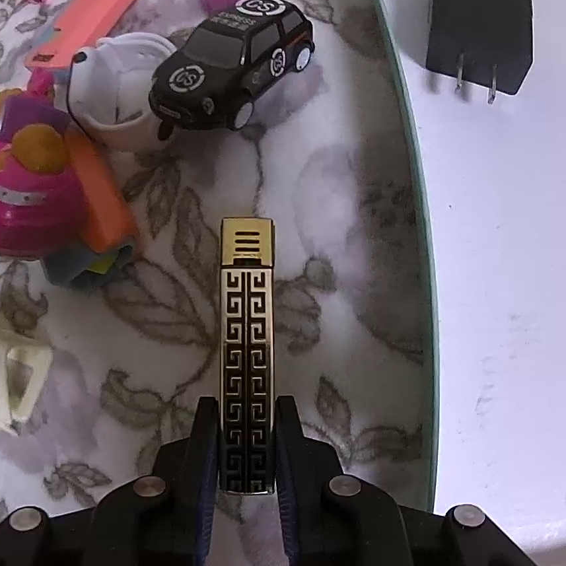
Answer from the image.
* **the gold-and-black patterned lighter long side:** 8.0cm
* **Distance (the black plug adapter at 481,41, the gold-and-black patterned lighter at 246,264):** 11.0cm
* **the gold-and-black patterned lighter span across:** 1.4cm
